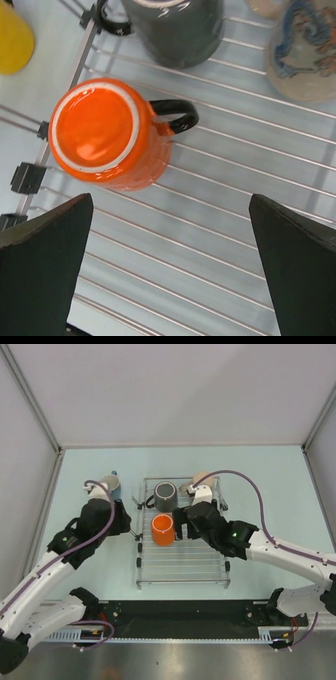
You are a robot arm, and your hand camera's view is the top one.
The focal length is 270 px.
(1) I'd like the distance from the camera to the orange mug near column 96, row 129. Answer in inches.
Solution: 8.2 in
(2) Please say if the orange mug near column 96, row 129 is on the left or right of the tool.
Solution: left
